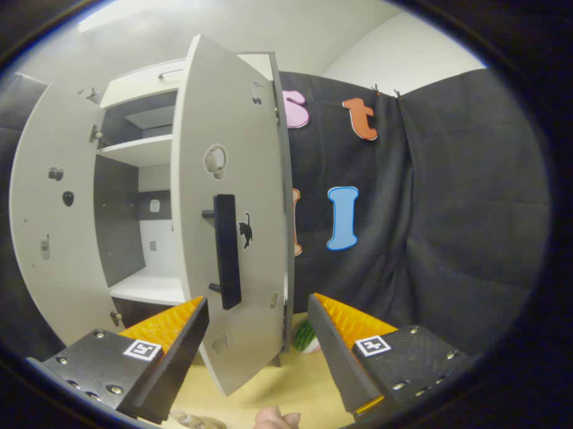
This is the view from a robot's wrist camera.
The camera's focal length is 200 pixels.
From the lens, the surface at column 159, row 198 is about 60.6 centimeters away.
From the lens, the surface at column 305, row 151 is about 79.5 centimeters away.
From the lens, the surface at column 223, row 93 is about 25.3 centimeters away.
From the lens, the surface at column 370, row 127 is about 87.8 centimeters away.
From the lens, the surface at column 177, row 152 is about 19.1 centimeters away.
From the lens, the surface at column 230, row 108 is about 27.2 centimeters away.
